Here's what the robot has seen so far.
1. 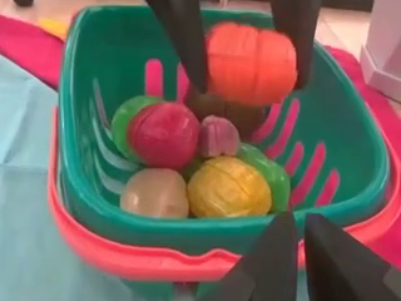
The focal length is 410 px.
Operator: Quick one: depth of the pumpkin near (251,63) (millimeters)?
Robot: 199
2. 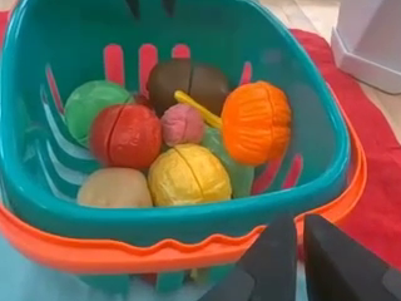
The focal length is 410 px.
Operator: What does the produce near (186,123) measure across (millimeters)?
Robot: 26
